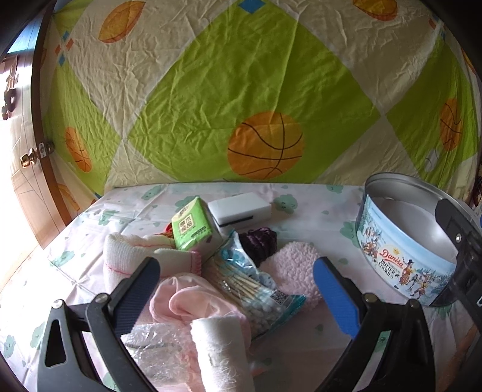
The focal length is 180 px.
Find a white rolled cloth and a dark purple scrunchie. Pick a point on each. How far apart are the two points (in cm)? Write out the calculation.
White rolled cloth: at (223, 353), depth ≈ 8.1 cm
Dark purple scrunchie: at (262, 241), depth ≈ 19.1 cm
Gap in the image plane ≈ 5.9 cm
Depth gap = 19.1 - 8.1 = 11.0 cm
Distance = sqrt(gap in the image plane^2 + depth gap^2) = sqrt(5.9^2 + 11.0^2) = 12.5 cm
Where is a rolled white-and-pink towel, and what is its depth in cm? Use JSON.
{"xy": [133, 252], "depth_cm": 13.3}
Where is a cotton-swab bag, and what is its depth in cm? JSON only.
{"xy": [253, 286], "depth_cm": 14.5}
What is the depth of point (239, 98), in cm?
28.3
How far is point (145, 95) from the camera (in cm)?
29.4
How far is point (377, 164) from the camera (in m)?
0.326
